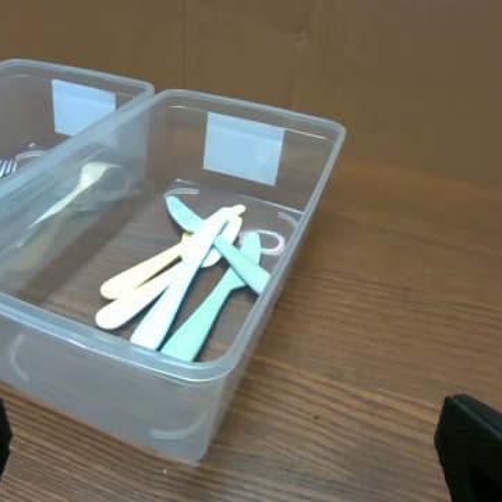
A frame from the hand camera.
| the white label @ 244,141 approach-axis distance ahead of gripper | 15 inches |
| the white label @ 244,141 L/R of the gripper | right |
